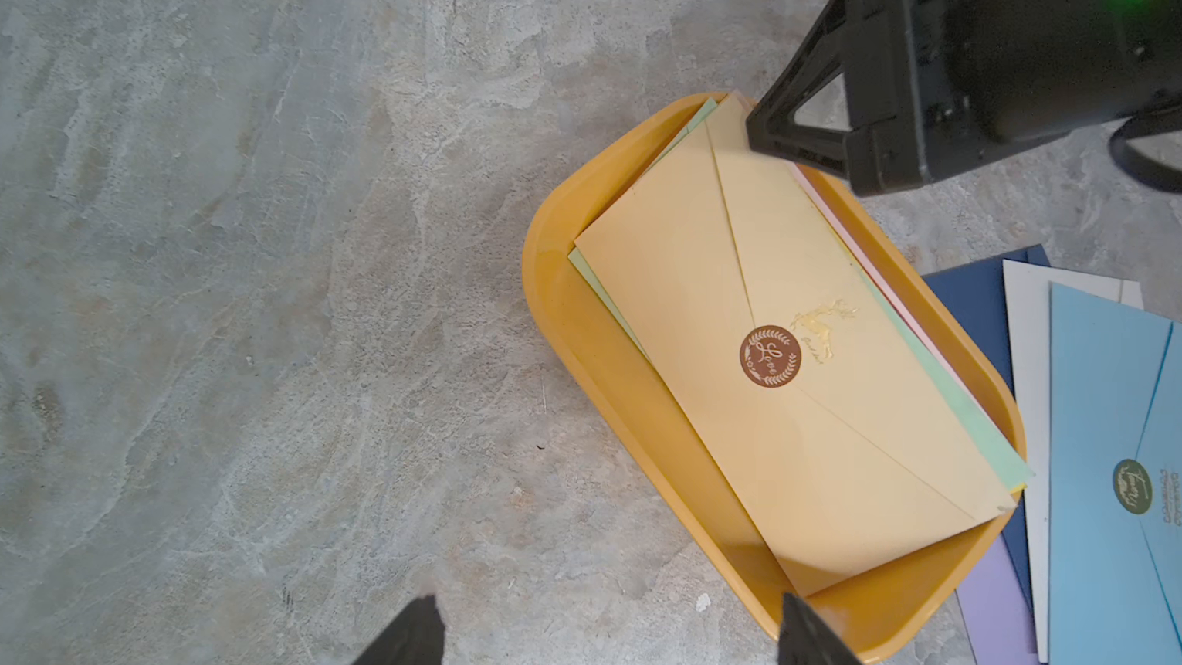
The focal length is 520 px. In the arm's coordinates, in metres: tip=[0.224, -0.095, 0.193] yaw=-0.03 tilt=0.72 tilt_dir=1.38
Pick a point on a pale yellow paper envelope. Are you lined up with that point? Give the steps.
Pale yellow paper envelope: at (814, 415)
Spot straight below the gripper: (564, 511)
Error right in the image: about 0.122 m
Error up in the image: about 0.044 m
Image right, in the arm's axes = (cos(yaw), sin(yaw)) = (cos(-0.03), sin(-0.03)) = (1.000, -0.030)
Image up, in the arm's axes = (-sin(yaw), cos(yaw)) = (0.030, 1.000)
Move = error right * image right + error up * image up = 0.122 * (1.000, -0.030) + 0.044 * (0.030, 1.000) = (0.123, 0.040) m
New position = tip + move = (0.224, -0.095) + (0.123, 0.040) = (0.347, -0.055) m
Distance to move = sqrt(0.123^2 + 0.040^2) = 0.129 m
Lined up (within 0.02 m)? 0.129 >= 0.02, so no
